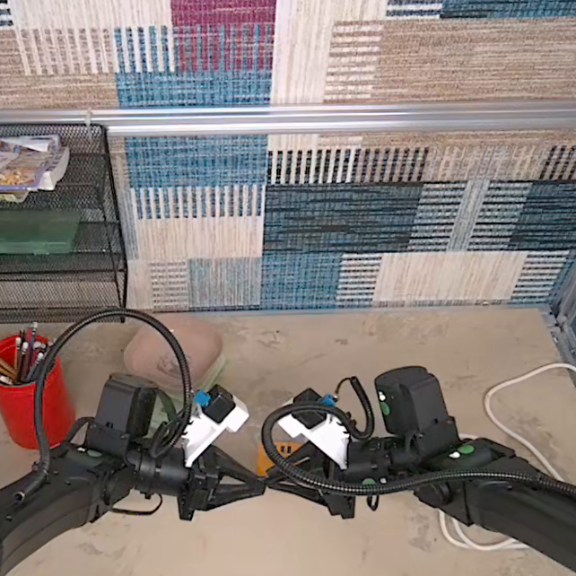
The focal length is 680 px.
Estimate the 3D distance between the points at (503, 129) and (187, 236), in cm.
51.1
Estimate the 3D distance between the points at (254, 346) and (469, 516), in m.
0.602
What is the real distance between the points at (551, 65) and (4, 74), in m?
0.739
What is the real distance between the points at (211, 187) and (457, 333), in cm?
51.1
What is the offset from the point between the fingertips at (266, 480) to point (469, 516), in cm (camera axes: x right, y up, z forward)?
17.8, -0.8, -17.8
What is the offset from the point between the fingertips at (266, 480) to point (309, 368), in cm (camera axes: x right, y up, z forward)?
9.9, 14.2, 35.1
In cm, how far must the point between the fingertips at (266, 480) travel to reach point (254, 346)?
40.9
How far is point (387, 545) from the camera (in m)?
0.955
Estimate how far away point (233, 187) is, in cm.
108.1
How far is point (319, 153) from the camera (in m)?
1.031
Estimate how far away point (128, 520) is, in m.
0.982
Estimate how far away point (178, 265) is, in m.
1.192
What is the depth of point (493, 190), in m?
1.089
